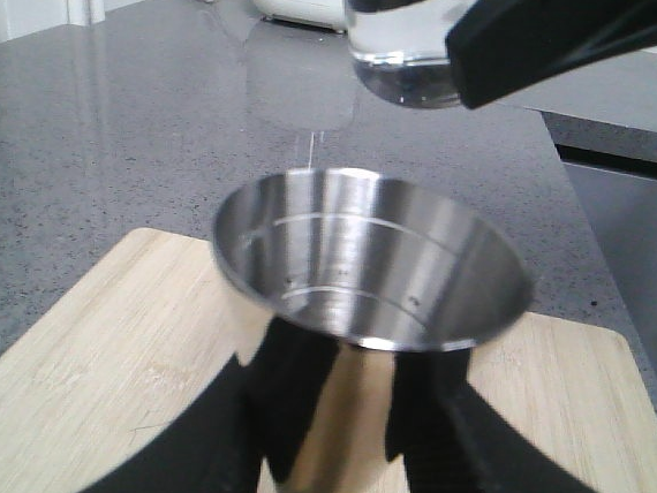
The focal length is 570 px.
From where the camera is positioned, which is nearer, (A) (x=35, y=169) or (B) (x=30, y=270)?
(B) (x=30, y=270)

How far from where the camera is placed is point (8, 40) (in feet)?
2.15

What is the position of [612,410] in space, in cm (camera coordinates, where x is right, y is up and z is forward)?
(12.5, -7.2, 25.5)

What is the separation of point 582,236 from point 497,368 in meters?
0.21

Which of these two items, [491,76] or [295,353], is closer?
[295,353]

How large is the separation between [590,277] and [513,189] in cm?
12.8

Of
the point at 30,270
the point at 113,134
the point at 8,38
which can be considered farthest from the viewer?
the point at 8,38

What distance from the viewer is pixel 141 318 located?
0.27 m

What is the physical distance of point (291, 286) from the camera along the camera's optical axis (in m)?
0.11

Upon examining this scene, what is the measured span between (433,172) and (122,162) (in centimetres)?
25.8

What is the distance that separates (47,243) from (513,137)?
463mm

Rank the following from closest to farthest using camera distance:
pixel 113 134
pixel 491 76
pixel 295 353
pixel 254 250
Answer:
pixel 295 353 → pixel 254 250 → pixel 491 76 → pixel 113 134

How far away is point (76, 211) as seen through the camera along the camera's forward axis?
0.37 m

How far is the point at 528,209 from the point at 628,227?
38.4cm

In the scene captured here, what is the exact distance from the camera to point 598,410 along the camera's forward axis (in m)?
0.25

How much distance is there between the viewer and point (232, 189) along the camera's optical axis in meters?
0.42

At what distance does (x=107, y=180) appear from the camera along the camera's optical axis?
41.2 cm

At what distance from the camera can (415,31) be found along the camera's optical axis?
0.12 meters

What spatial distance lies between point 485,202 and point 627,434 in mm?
245

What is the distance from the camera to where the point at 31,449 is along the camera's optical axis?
206 mm

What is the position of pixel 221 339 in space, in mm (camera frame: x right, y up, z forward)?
(-49, -42, 264)

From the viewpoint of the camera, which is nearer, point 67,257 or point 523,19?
point 523,19

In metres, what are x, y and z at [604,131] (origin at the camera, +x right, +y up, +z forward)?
(0.344, 0.143, 0.700)
